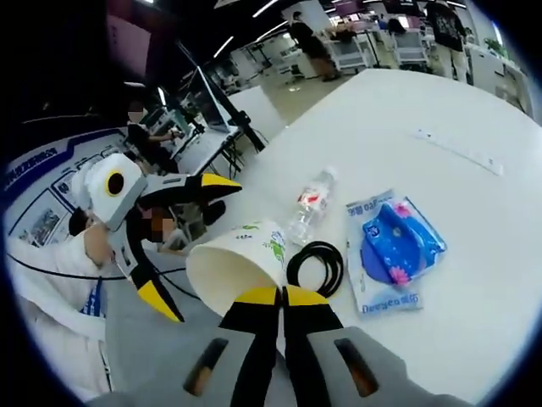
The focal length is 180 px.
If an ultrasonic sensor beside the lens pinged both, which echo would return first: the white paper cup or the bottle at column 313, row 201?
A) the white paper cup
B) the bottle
A
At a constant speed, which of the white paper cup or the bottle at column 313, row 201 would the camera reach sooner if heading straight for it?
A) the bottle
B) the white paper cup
B
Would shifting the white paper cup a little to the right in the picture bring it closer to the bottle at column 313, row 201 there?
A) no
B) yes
B
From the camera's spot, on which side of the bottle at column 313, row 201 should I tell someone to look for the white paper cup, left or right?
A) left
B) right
A
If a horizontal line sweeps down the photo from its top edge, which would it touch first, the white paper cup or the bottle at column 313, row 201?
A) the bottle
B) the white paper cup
A
